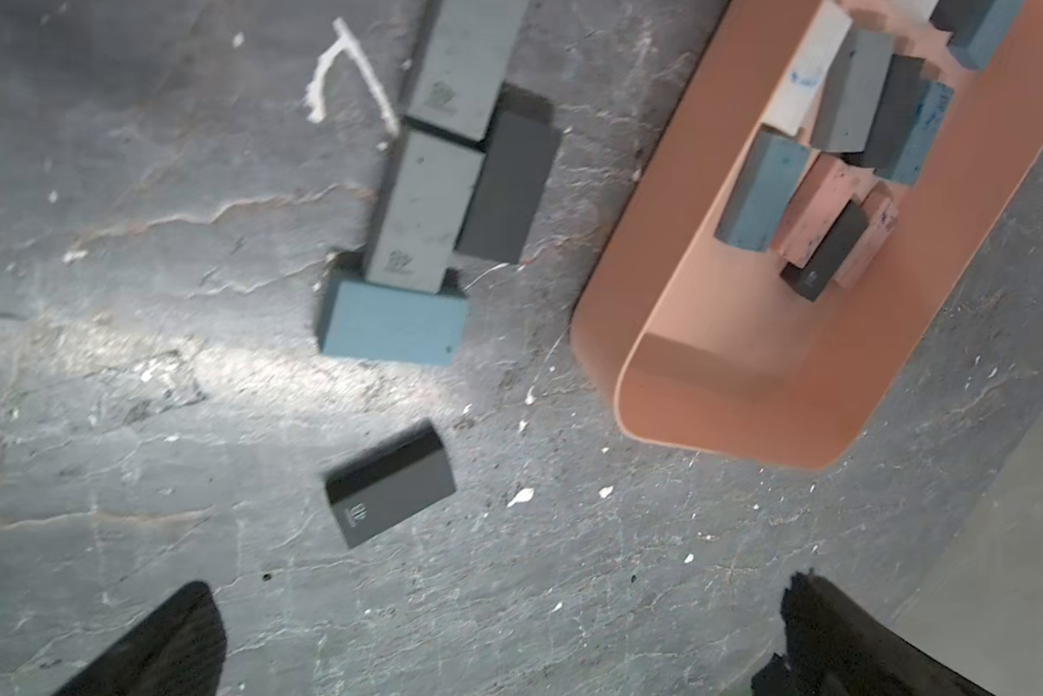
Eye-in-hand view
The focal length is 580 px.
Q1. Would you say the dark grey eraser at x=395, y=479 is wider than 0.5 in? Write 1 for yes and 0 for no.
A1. 1

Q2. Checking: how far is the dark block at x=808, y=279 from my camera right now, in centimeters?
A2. Estimated at 27.2 cm.

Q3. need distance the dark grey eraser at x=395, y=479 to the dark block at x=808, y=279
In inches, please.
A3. Close to 8.1 in.

